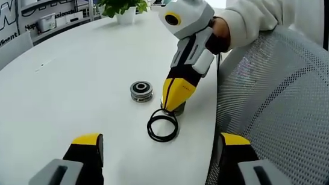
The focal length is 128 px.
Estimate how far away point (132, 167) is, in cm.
12.6
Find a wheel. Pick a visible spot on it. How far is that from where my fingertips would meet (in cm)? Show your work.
Where the fingertips would meet: at (169, 137), depth ≈ 11.6 cm
Wheel: at (141, 90), depth ≈ 22.4 cm
Forward = object depth - fingertip depth = 22.4 - 11.6 = 10.8 cm
Right of the fingertips ≈ -4.7 cm
Down from the fingertips ≈ -3.6 cm
Straight-line distance = √(forward² + right² + down²) = √(10.8² + (-4.7)² + (-3.6)²) = 12.3 cm
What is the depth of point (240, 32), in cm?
20.4
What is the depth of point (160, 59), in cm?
37.1
